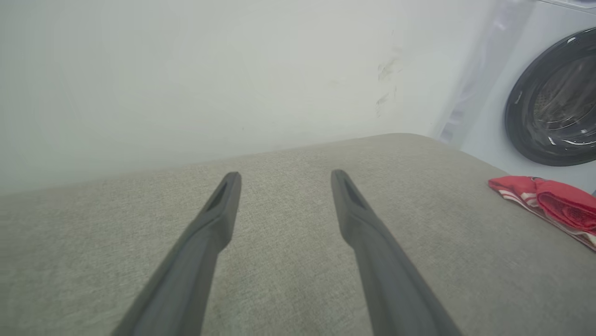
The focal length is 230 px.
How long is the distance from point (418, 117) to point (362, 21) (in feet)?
1.527

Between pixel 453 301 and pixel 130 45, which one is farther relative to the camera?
pixel 130 45

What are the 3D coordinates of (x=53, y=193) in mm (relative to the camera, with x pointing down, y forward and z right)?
(35, 226, -254)

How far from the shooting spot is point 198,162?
0.490 metres

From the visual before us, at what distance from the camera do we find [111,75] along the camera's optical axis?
34.6 cm

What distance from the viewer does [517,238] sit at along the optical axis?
0.803 ft

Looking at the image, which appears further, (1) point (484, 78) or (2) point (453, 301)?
(1) point (484, 78)

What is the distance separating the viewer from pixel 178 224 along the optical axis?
0.658 ft

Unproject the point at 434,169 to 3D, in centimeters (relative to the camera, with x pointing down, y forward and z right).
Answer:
(1.5, 36.3, 21.9)

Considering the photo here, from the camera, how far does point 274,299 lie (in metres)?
0.154

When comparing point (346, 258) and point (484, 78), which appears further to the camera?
point (484, 78)

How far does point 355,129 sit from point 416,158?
328mm

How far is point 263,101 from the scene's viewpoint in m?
0.504

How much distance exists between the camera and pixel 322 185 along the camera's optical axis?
28.0 cm

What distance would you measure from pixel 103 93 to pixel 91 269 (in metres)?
0.313

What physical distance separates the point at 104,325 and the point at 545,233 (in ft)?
1.448

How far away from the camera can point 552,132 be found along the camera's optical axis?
847 millimetres
